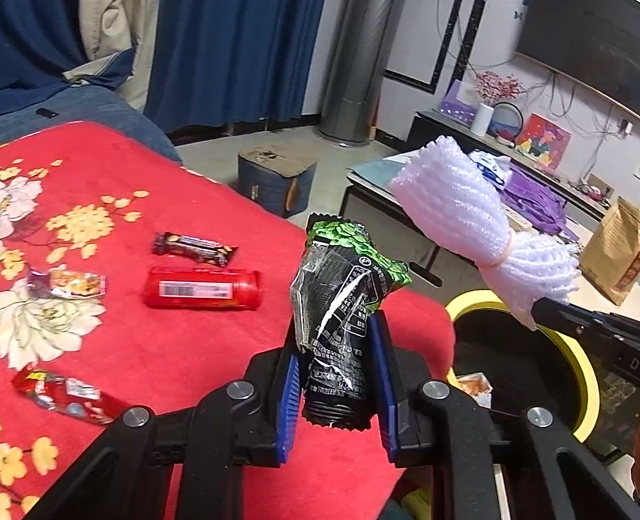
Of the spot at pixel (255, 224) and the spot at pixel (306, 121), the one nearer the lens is the spot at pixel (255, 224).
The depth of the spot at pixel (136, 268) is 27.8 cm.
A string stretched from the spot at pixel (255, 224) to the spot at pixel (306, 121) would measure 232.7 cm.
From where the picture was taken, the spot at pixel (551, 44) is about 138.6 cm away.
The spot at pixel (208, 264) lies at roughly 30.8 cm from the camera.
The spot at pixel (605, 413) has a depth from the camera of 60.6 cm.
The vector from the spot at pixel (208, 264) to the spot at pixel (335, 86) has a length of 225.7 cm.
